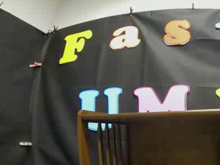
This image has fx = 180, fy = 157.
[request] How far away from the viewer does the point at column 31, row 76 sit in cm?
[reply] 150.1 cm
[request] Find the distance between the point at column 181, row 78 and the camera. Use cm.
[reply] 106.2 cm
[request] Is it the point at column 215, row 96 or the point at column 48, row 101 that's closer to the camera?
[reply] the point at column 215, row 96
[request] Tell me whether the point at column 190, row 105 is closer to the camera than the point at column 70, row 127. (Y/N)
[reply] Y
